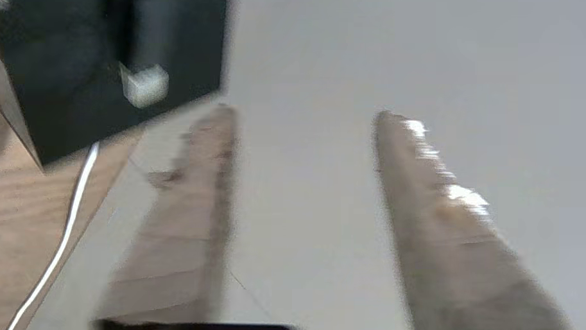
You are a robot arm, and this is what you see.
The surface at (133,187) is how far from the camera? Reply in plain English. Looks like 57.6 centimetres.
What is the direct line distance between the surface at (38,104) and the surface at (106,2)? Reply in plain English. Best guess: 8.0 centimetres.
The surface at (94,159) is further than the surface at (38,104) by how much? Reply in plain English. Roughly 26.2 centimetres farther from the camera.
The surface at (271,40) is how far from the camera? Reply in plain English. Looks like 50.4 centimetres.
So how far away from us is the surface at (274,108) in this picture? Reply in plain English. Around 50.6 centimetres.
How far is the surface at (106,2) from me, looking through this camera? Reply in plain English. The surface at (106,2) sits about 25.1 centimetres away.
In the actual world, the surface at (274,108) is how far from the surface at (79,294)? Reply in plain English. My estimate is 43.5 centimetres.
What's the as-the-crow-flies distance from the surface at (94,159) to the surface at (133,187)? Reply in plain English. Estimated: 7.4 centimetres.
